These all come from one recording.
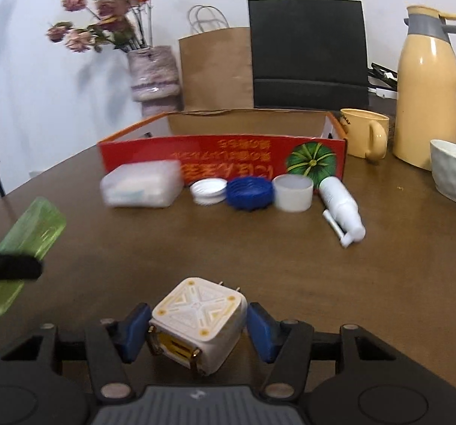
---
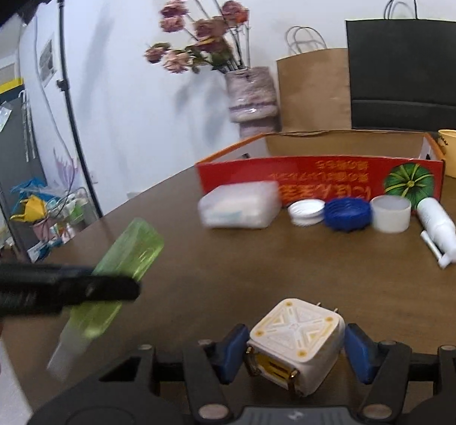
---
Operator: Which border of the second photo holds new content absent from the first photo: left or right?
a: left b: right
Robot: a
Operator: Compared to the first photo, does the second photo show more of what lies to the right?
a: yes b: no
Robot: b
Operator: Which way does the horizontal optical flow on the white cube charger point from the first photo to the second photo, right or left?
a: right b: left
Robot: a
